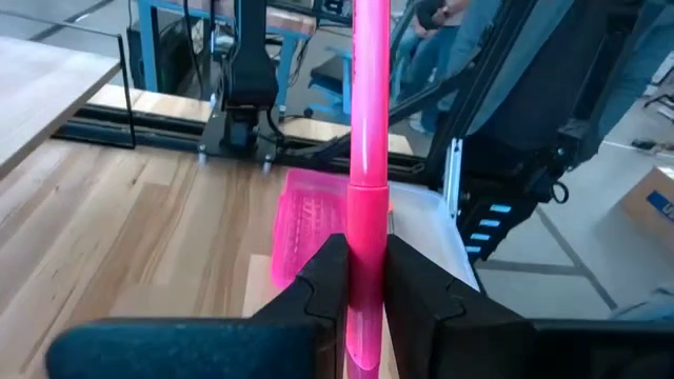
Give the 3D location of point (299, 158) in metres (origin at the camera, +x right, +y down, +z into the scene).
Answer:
(-0.072, -0.062, 0.620)

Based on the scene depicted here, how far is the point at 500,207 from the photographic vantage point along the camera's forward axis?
73.0 centimetres

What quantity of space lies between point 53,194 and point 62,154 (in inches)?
3.75

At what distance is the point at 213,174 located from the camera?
1.844ft

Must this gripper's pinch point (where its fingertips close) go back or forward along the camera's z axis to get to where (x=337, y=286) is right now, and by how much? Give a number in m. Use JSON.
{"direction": "back", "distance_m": 0.039}

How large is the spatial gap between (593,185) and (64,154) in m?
3.384

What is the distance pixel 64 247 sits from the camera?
39.8 centimetres

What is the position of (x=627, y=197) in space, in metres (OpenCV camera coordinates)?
(2.204, 0.036, 2.583)

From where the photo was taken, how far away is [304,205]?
1.793 ft

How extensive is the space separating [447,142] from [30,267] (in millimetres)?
621

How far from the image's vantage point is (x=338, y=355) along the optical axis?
0.229ft

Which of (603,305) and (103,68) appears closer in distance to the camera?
(103,68)

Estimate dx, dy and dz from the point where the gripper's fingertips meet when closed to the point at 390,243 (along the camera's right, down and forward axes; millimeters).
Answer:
(4, -5, -12)

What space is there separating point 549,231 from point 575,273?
33.3cm

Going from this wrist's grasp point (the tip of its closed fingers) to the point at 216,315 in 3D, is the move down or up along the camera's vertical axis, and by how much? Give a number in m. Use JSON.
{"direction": "down", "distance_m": 0.118}

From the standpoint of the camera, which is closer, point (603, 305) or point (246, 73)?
point (246, 73)

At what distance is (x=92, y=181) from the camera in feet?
1.601

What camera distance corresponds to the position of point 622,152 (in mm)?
3580

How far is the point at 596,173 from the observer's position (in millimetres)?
3004

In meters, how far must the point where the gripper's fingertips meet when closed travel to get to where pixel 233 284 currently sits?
0.347

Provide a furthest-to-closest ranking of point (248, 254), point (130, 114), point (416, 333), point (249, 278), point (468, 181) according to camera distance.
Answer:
point (468, 181) → point (130, 114) → point (248, 254) → point (249, 278) → point (416, 333)

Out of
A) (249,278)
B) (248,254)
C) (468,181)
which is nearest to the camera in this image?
(249,278)

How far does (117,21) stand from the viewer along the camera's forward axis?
9.639 ft

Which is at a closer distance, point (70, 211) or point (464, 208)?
point (70, 211)

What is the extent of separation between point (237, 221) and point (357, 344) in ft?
1.385

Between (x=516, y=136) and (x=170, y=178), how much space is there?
63.0cm

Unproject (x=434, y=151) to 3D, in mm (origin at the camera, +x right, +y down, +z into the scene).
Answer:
(180, -79, 647)
